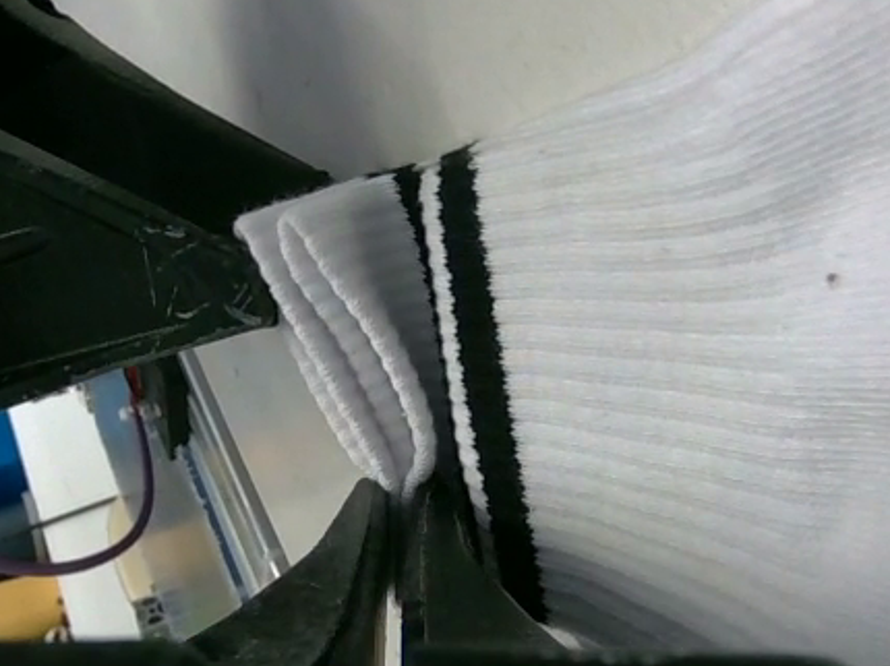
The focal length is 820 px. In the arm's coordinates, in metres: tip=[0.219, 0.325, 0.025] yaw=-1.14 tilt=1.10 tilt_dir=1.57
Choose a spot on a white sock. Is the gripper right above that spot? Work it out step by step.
White sock: at (756, 296)
Spot straight below the gripper: (460, 478)
Gap right in the picture ≈ 0.058 m
Gap up in the picture ≈ 0.057 m
Picture right, in the arm's axes = (cos(yaw), sin(yaw)) = (cos(-1.14), sin(-1.14)) = (0.418, -0.909)
Picture up, in the arm's axes = (-sin(yaw), cos(yaw)) = (0.909, 0.418)
Move = gap right × picture right + gap up × picture up = 0.058 × (0.418, -0.909) + 0.057 × (0.909, 0.418) = (0.076, -0.029) m
New position = tip + move = (0.219, 0.325) + (0.076, -0.029) = (0.295, 0.296) m
Length of the move = √(0.076² + (-0.029)²) = 0.081 m
Lined up (within 0.02 m)? 0.081 ≥ 0.02, so no
